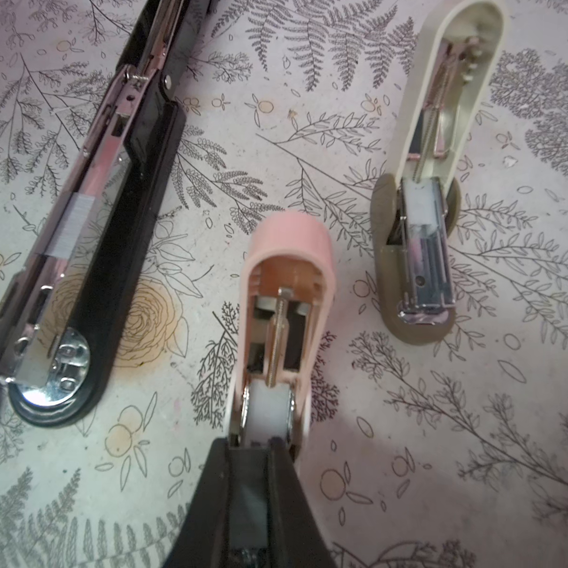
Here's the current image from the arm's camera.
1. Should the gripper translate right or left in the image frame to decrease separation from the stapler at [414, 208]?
right
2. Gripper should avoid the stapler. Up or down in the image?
down
